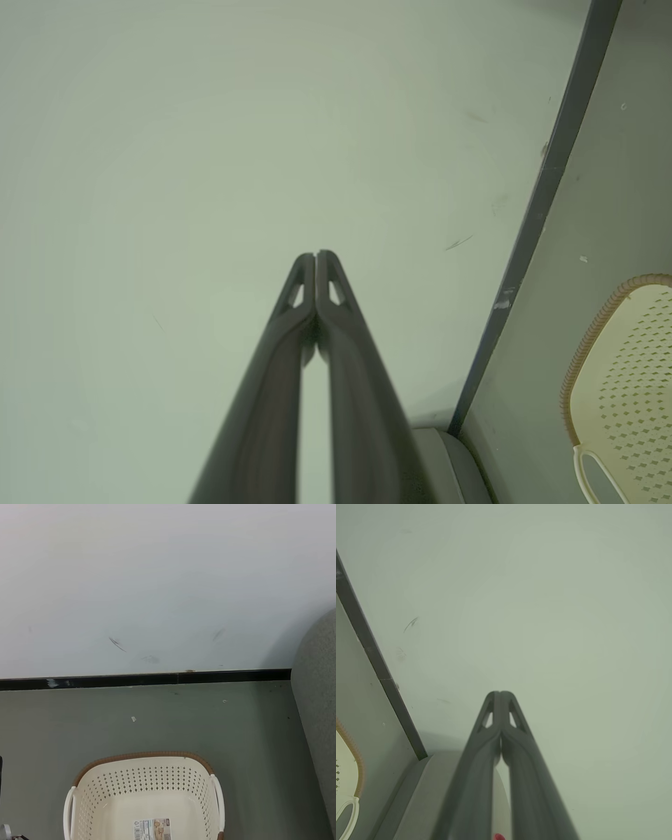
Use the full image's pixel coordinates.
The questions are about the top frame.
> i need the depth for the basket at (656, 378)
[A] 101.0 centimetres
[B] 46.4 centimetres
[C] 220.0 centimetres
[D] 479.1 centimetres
[B]
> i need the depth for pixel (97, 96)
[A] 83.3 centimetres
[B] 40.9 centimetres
[B]
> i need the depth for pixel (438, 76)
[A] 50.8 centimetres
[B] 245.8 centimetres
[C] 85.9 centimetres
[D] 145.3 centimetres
[A]
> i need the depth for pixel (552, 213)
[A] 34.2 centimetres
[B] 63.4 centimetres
[B]
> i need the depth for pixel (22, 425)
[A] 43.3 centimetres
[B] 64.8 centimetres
[B]
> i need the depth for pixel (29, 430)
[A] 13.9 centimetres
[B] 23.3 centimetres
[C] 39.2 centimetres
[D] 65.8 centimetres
[D]
